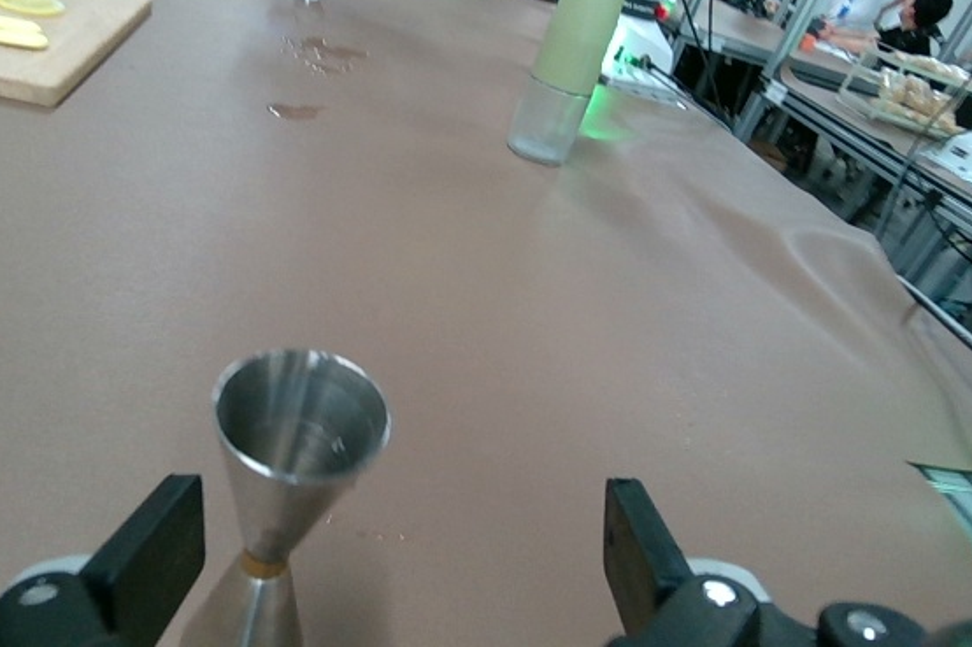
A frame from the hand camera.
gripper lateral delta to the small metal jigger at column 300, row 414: Left by 3.3 centimeters.
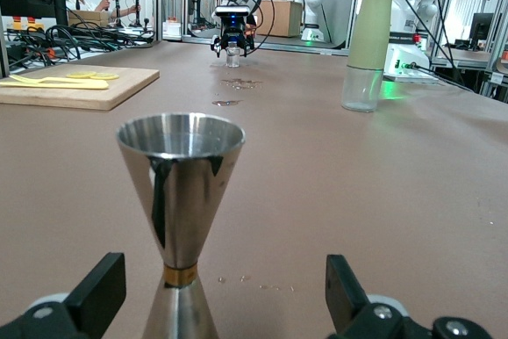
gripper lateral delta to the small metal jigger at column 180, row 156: Left by 1.1 centimeters.
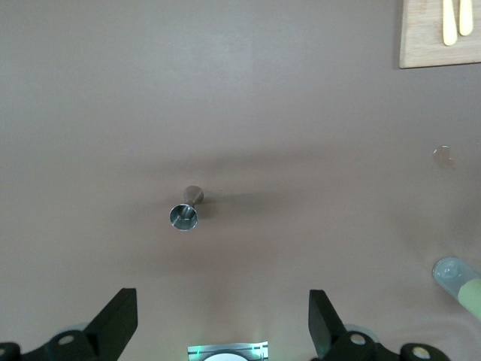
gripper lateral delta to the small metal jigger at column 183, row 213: Left by 9.1 centimeters.
